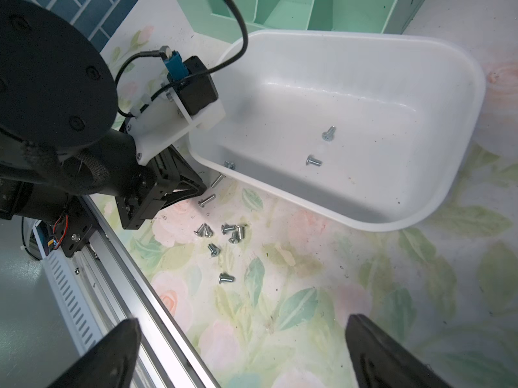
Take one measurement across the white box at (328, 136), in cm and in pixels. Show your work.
Physical span ≈ 16.6 cm
Edge pixels: (300, 205), (371, 34)
Span in pixels = sqrt((371 - 300)^2 + (205 - 34)^2) = 185 px
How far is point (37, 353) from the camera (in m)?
0.334
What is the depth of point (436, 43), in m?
0.180
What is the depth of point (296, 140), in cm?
27.2
